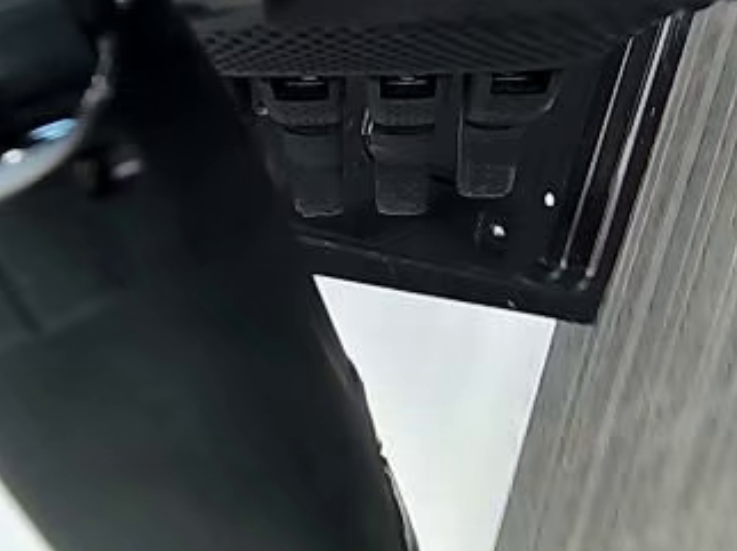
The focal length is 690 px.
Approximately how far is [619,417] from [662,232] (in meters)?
0.206

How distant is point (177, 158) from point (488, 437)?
0.727m

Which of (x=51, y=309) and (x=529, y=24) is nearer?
(x=51, y=309)

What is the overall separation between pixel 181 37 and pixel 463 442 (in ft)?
2.313

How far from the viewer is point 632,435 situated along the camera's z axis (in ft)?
2.441

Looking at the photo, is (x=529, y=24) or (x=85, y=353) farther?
(x=529, y=24)

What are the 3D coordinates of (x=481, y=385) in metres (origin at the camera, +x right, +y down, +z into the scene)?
(0.115, 0.115, 0.723)

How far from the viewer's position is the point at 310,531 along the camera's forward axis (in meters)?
0.064

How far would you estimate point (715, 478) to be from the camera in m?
0.666

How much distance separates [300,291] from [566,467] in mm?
806

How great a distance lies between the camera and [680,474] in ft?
2.279

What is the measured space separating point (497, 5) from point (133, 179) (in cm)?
3.5

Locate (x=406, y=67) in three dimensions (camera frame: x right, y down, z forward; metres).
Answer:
(0.004, -0.027, 0.089)

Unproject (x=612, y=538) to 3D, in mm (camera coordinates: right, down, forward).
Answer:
(255, 279, 743)

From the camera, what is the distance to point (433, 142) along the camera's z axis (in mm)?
164

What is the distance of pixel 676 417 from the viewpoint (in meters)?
0.708

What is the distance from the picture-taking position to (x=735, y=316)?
0.671 metres

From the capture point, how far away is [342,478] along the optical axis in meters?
0.066

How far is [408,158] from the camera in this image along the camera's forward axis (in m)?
0.151
